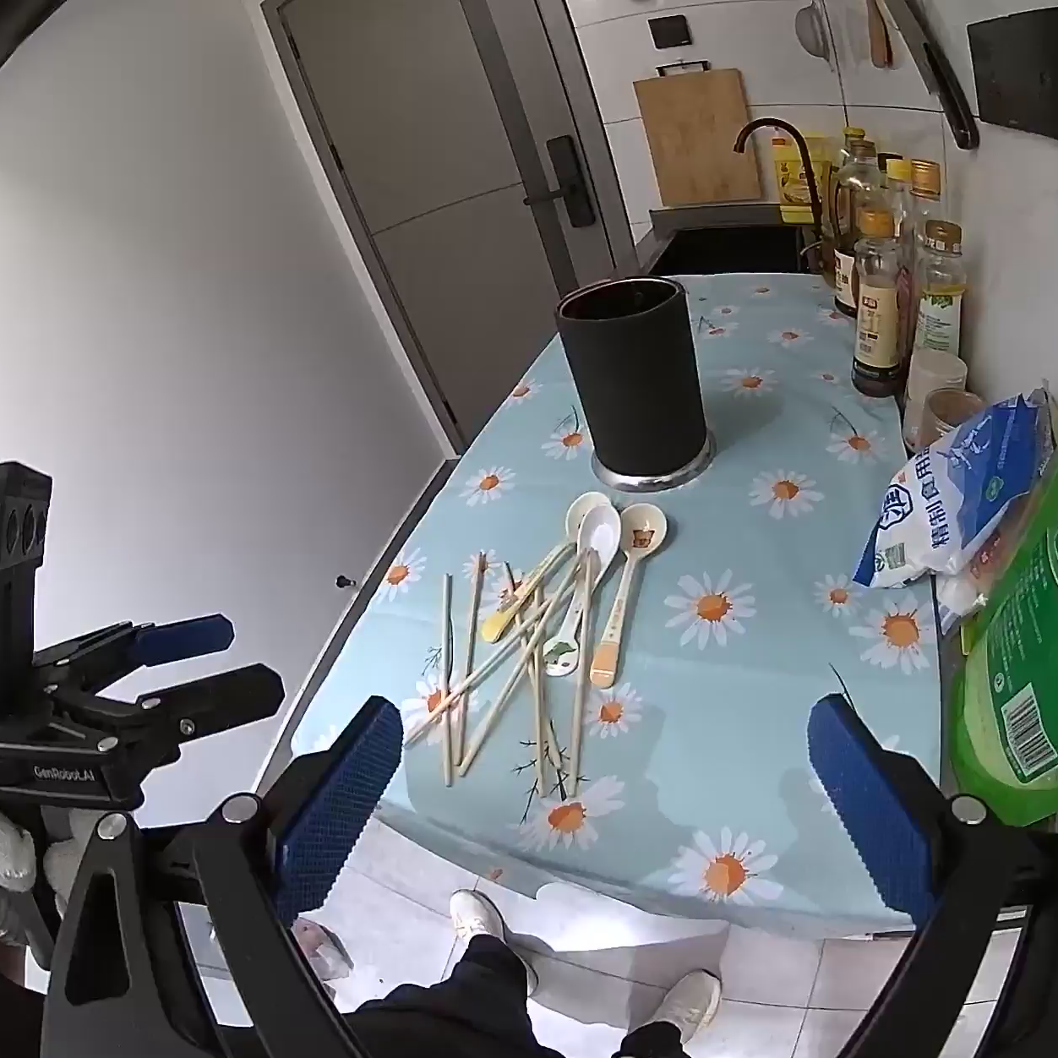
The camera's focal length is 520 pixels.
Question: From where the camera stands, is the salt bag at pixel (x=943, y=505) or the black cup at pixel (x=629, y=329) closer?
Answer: The salt bag

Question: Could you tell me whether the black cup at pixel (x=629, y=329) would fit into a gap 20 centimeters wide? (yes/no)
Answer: Yes

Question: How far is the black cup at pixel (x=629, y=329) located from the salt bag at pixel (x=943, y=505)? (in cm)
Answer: About 25.9 centimeters

